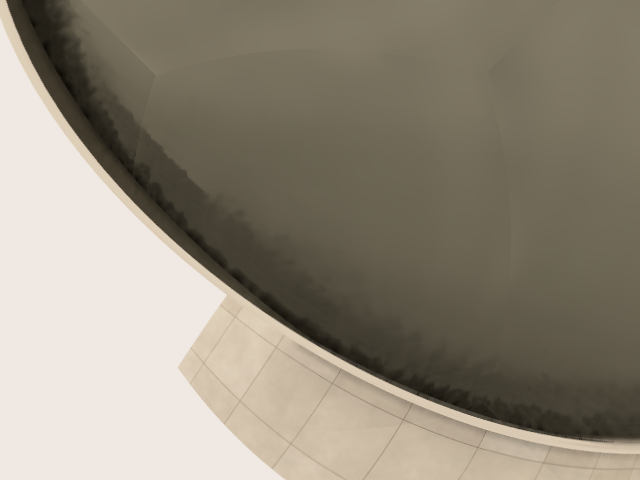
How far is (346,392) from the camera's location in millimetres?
1022

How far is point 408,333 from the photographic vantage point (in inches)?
8.56

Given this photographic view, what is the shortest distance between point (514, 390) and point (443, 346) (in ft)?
0.55

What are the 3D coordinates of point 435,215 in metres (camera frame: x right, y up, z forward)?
(0.042, 0.009, 0.082)

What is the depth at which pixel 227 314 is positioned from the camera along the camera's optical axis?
61.21 inches

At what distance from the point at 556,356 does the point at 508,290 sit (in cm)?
9.6

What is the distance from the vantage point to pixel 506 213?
0.06m

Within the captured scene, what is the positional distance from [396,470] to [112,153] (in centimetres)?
149.0

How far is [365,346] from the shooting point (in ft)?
1.43

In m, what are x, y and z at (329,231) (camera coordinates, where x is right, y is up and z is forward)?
(0.005, 0.005, 0.137)

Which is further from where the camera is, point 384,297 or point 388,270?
point 384,297

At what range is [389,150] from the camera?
7.1 cm

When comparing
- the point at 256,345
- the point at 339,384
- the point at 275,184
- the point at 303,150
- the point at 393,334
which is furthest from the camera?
the point at 256,345

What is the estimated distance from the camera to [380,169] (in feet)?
0.26

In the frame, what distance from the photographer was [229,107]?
0.303 feet

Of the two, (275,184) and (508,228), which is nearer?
(508,228)

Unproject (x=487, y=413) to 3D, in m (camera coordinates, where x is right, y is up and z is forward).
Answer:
(0.613, -0.635, 0.578)

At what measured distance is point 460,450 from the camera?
65.3 cm

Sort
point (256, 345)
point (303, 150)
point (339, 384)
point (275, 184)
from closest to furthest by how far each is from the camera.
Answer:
point (303, 150)
point (275, 184)
point (339, 384)
point (256, 345)

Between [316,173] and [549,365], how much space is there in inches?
8.60

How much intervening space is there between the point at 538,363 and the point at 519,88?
0.655ft

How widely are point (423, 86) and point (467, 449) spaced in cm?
128.9
